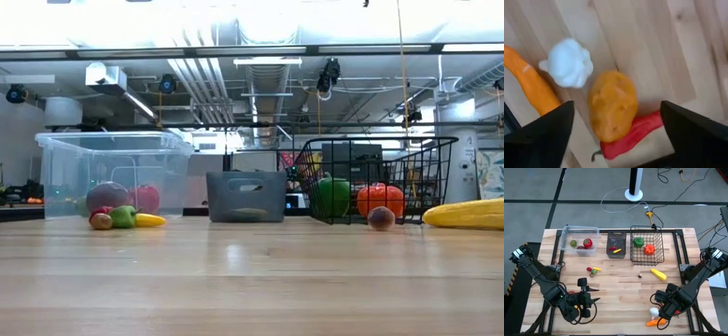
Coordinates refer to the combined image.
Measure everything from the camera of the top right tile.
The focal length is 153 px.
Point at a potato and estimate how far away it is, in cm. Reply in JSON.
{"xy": [612, 105], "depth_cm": 17.5}
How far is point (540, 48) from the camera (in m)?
0.21
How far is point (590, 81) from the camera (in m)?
0.23
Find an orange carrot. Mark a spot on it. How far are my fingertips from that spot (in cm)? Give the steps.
Where the fingertips would meet: at (621, 108), depth ≈ 10.9 cm
Orange carrot: at (528, 79), depth ≈ 19.5 cm
Forward = object depth - fingertip depth = 19.5 - 10.9 = 8.6 cm
Right of the fingertips ≈ -11.2 cm
Down from the fingertips ≈ -2.2 cm
Total distance = sqrt(forward^2 + right^2 + down^2) = sqrt(8.6^2 + (-11.2)^2 + (-2.2)^2) = 14.3 cm
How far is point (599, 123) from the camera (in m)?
0.18
